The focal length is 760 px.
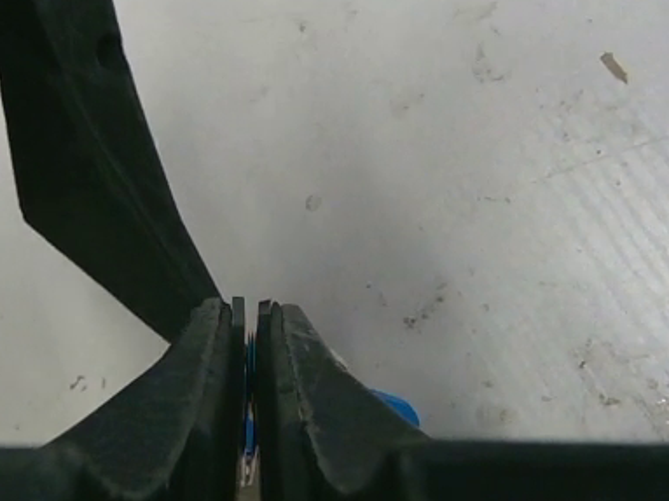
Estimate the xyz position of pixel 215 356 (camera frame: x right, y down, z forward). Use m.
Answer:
(-0.017, 0.015, 0.110)

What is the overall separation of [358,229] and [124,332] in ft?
0.369

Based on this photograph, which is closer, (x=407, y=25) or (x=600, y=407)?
(x=600, y=407)

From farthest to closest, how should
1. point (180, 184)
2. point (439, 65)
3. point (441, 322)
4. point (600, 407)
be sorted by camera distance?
1. point (180, 184)
2. point (439, 65)
3. point (441, 322)
4. point (600, 407)

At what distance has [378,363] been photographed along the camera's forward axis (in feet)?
0.829

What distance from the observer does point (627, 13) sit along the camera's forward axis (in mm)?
242

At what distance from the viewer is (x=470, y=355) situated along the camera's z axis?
9.38 inches

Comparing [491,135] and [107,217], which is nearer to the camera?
[107,217]

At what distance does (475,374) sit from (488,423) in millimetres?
15

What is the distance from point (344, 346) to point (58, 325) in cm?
14.6

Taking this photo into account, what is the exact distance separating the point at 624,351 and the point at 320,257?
105 mm

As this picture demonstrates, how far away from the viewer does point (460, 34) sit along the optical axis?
269 mm

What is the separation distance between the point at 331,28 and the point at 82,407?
18.6cm

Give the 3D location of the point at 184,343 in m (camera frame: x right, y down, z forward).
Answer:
(-0.022, 0.014, 0.112)

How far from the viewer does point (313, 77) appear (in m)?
0.297

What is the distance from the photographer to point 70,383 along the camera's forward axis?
0.320 meters

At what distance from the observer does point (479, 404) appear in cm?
23.3

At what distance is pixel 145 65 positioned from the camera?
349 millimetres

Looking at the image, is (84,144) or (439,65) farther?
(439,65)

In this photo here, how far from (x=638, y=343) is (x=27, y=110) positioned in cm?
17.0

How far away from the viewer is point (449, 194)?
255 mm

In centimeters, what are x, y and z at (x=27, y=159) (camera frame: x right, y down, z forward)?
(-7.3, -2.1, 17.2)

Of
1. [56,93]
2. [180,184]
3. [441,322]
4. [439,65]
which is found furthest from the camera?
[180,184]
